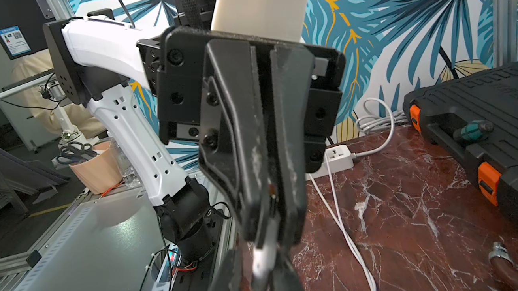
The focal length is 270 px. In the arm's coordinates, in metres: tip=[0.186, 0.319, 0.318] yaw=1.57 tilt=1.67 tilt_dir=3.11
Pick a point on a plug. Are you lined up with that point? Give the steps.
Plug: at (265, 261)
Spot straight below the gripper: (255, 262)
Gap right in the picture ≈ 0.008 m
Gap up in the picture ≈ -0.016 m
Picture right, in the arm's axes = (cos(yaw), sin(yaw)) = (cos(1.57), sin(1.57)) = (0.001, 1.000)
Picture up, in the arm's axes = (-sin(yaw), cos(yaw)) = (-1.000, 0.001)
Move = gap right * picture right + gap up * picture up = 0.008 * (0.001, 1.000) + (-0.016) * (-1.000, 0.001) = (0.016, 0.008) m
Goal = tip + move = (0.186, 0.319) + (0.016, 0.008) = (0.202, 0.327) m
Length of the move = sqrt(0.016^2 + 0.008^2) = 0.018 m
Lined up (within 0.02 m)? 0.018 < 0.02, so yes
